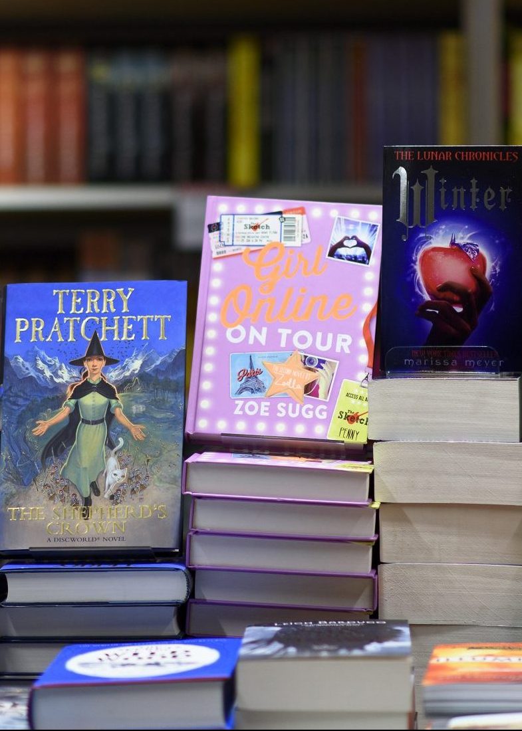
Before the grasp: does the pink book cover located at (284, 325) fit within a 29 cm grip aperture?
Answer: yes
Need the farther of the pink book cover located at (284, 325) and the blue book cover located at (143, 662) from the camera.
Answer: the pink book cover
